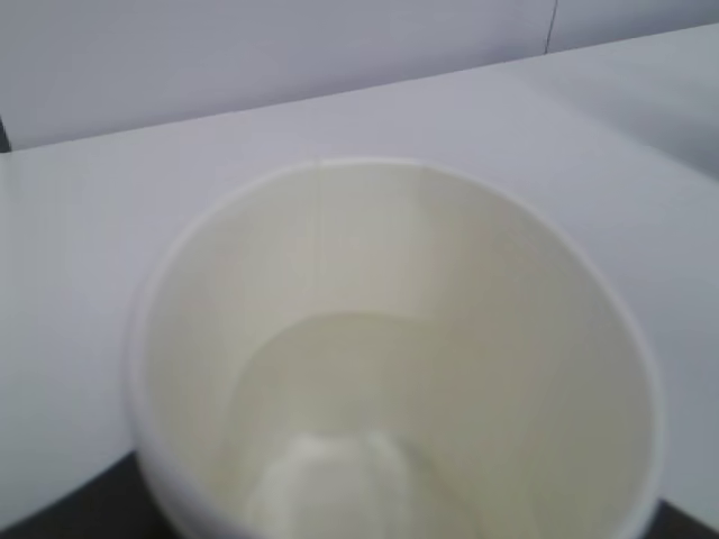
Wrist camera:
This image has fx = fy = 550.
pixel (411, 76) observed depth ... 393 mm
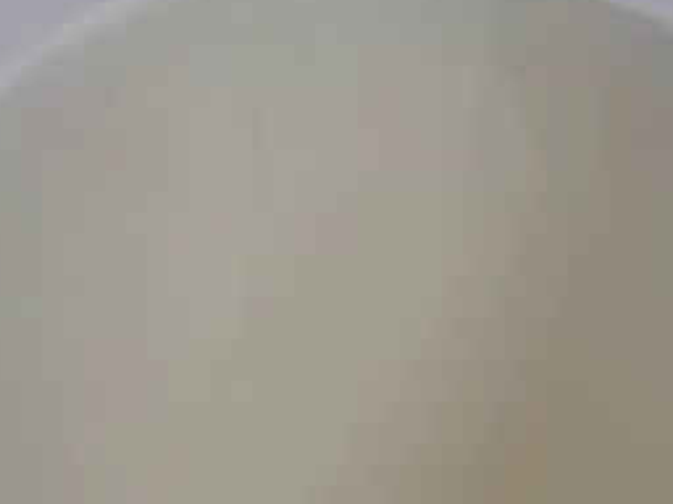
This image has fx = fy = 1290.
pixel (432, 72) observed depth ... 113 mm
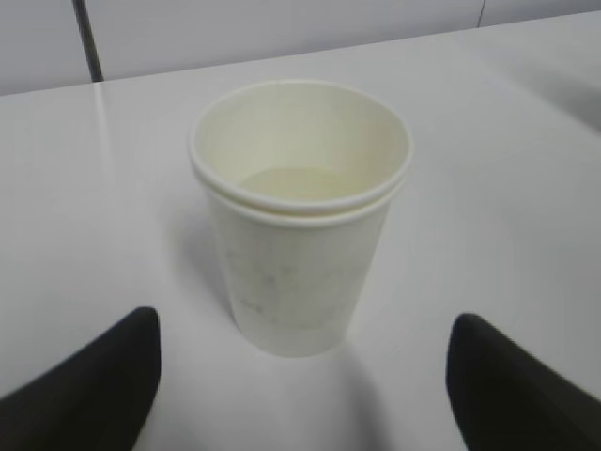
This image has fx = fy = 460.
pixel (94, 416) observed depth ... 84 mm
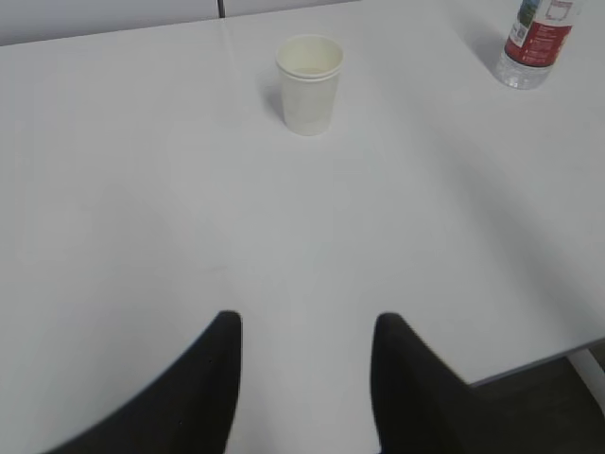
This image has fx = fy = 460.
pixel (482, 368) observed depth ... 350 mm
